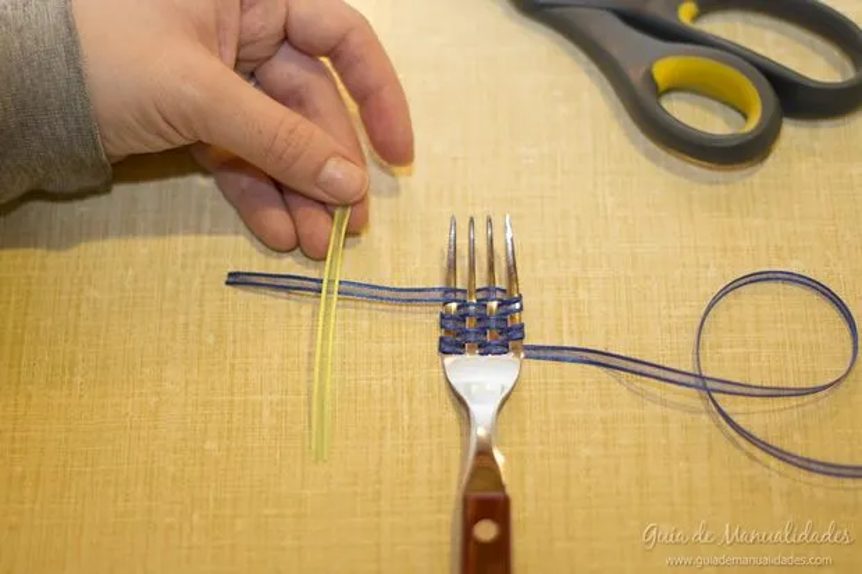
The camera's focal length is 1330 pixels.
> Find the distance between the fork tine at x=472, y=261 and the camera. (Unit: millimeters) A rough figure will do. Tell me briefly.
Roughly 403 mm.
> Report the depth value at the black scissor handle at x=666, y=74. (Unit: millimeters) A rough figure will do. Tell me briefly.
It's 426 mm away.
